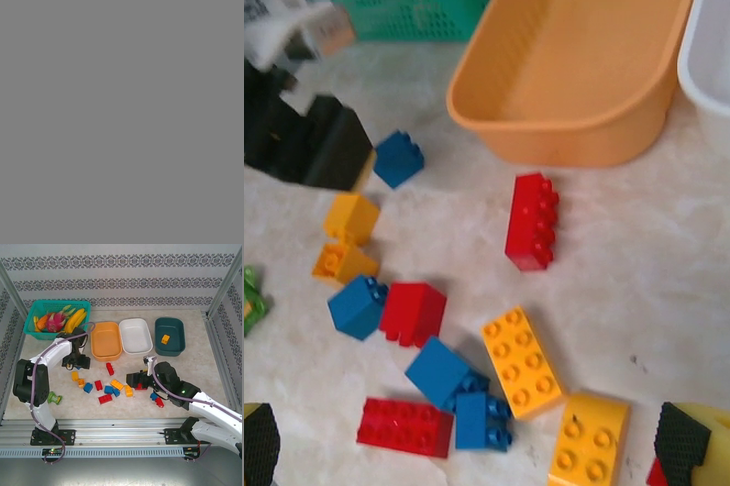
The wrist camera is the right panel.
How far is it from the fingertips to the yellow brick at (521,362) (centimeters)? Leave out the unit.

17.4

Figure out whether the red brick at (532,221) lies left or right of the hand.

right

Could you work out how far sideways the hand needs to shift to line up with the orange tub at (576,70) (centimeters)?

right by 9.6

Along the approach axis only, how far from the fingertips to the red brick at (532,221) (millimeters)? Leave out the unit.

203

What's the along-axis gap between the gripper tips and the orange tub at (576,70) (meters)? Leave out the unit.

0.336

